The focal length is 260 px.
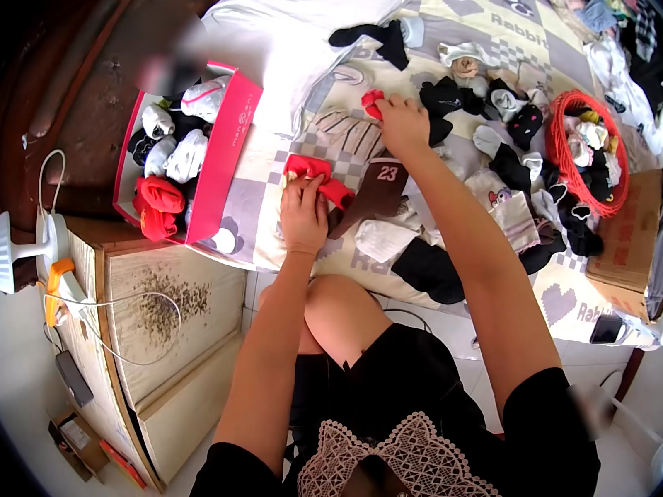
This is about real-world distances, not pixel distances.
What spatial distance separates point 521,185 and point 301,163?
397 mm

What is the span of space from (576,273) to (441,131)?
45.3cm

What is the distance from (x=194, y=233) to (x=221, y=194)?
9.1 centimetres

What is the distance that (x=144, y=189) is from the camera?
324 millimetres

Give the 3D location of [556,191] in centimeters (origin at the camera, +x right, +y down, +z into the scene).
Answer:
(46.2, -11.7, 36.3)

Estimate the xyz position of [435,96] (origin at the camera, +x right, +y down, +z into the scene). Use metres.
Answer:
(0.189, -0.284, 0.386)

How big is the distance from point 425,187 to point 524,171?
216 millimetres

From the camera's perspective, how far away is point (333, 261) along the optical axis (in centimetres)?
46.8

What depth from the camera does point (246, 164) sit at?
1.515 feet

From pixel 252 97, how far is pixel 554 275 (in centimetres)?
69.6

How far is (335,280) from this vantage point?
43.7 centimetres

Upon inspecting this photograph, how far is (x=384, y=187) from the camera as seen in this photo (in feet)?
1.282

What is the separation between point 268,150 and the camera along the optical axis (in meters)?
0.454

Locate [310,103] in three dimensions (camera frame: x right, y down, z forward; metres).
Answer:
(-0.043, -0.274, 0.427)

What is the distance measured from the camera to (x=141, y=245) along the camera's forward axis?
1.325 ft

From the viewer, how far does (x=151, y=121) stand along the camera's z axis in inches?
11.89

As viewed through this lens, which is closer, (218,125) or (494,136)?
(218,125)

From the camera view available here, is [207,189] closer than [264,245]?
Yes

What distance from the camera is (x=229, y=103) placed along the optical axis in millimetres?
321

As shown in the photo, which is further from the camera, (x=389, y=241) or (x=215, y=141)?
(x=389, y=241)

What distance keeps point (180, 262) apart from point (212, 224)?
0.459 feet
